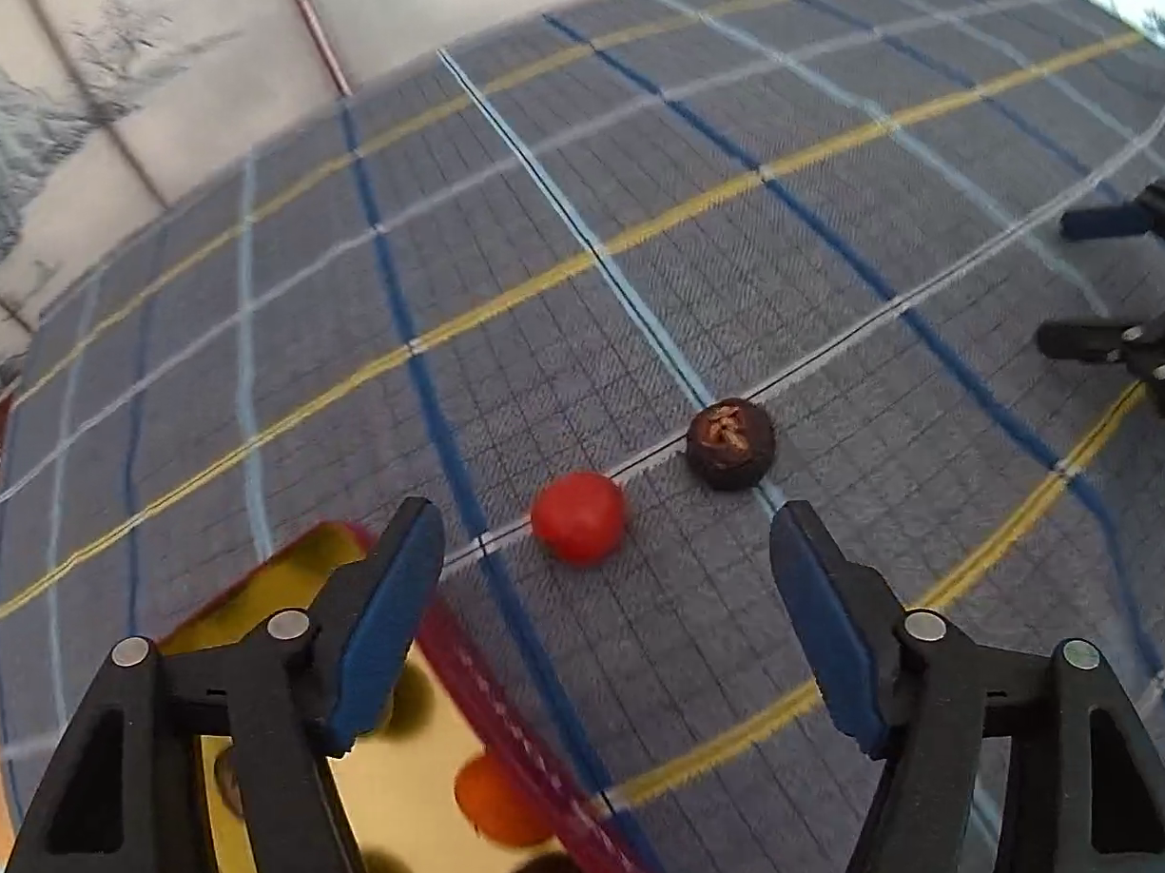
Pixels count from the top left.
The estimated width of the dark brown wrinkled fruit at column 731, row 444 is 34 mm.
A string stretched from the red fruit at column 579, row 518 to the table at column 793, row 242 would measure 175 mm.
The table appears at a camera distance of 279 mm.
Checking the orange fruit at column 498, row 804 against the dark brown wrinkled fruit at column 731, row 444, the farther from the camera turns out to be the dark brown wrinkled fruit.
